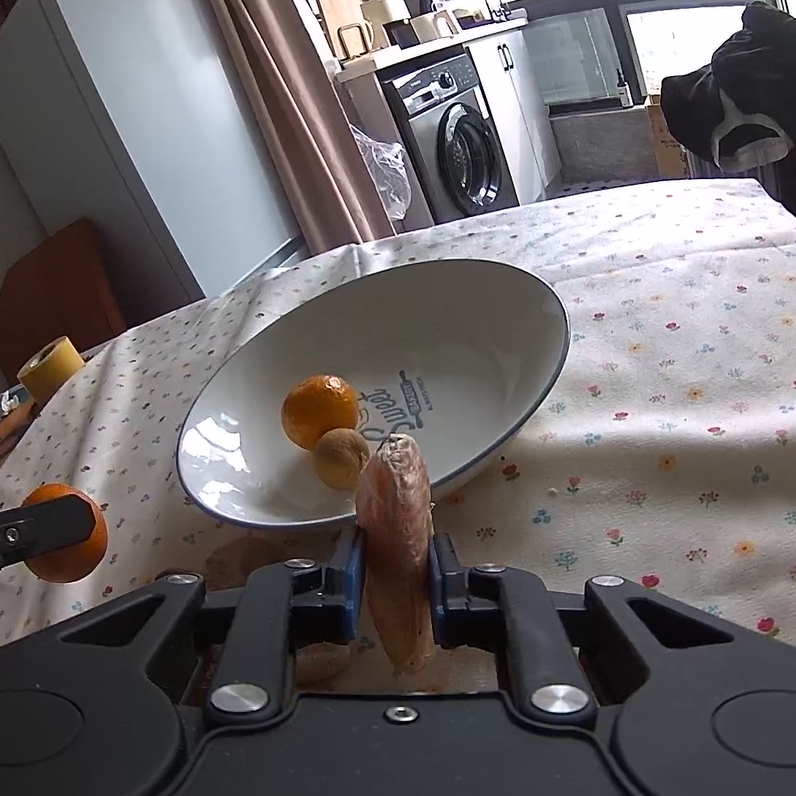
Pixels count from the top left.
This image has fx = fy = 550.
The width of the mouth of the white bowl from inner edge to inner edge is 7.6 inches.
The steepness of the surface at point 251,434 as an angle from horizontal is 32 degrees.
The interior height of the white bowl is 1.3 inches.
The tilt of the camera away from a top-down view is 56 degrees.
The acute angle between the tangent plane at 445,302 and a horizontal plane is 36 degrees.
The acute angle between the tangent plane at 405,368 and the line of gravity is 87 degrees.
